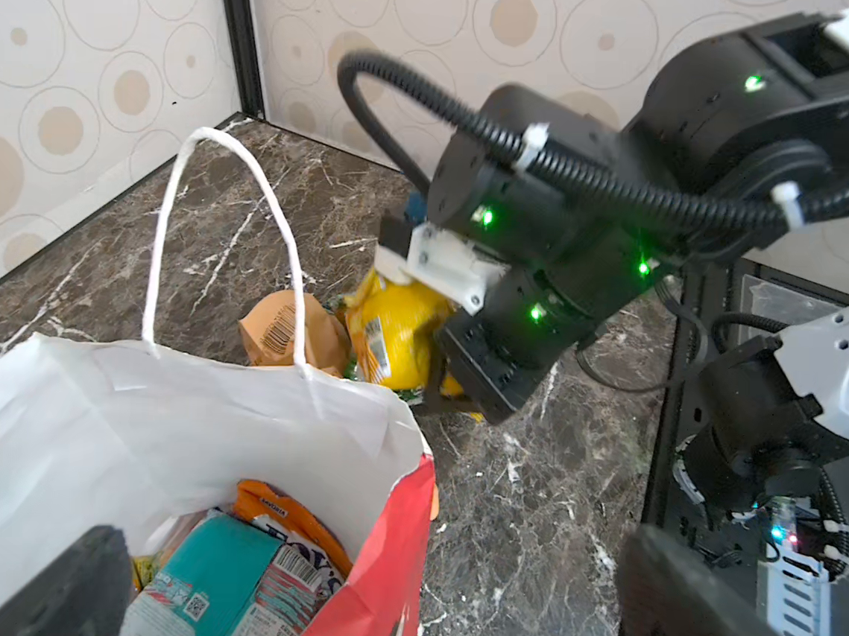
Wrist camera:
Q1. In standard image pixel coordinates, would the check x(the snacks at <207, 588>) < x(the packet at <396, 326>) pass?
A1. Yes

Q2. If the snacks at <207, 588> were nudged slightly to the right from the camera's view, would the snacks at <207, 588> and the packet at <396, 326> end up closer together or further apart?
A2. Closer together

